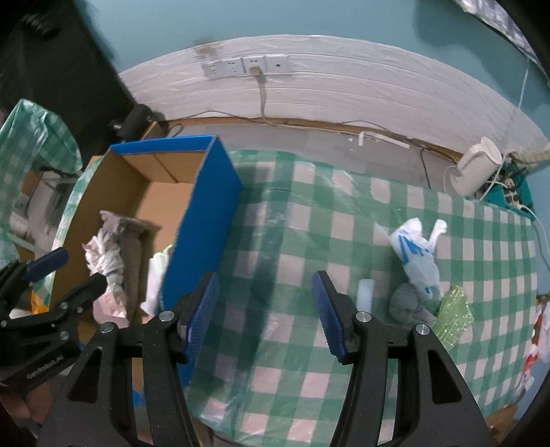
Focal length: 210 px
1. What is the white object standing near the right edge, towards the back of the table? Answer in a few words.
A white jug or kettle
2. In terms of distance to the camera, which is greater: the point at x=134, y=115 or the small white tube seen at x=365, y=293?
point at x=134, y=115
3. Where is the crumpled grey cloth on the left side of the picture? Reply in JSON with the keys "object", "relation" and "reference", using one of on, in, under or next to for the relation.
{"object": "crumpled grey cloth", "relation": "in", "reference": "cardboard box"}
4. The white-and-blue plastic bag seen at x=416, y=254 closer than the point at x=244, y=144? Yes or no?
Yes.
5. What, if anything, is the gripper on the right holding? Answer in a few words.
Nothing
